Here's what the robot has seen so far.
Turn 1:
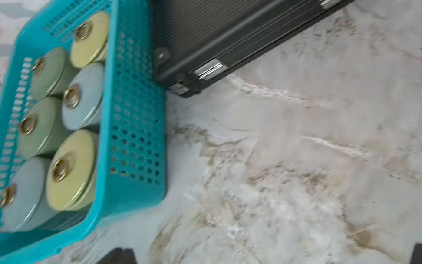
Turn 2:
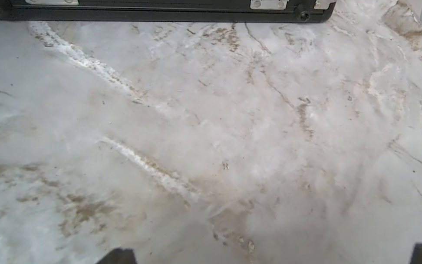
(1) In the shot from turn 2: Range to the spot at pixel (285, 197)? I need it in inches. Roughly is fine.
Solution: 7 in
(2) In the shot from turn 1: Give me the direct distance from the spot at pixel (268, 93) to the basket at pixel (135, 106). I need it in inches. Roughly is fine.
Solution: 6 in
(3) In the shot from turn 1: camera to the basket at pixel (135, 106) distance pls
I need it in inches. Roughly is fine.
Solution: 14 in
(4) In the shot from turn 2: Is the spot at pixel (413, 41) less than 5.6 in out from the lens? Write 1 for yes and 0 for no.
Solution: 0
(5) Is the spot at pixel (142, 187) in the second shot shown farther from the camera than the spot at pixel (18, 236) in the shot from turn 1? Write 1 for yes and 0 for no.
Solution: 0
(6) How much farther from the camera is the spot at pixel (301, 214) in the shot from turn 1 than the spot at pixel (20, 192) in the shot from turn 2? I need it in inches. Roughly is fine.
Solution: 3 in
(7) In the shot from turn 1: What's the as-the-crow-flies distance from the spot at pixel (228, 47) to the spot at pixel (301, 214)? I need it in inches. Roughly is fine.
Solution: 7 in
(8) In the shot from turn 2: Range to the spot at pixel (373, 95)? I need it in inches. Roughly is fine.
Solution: 9 in
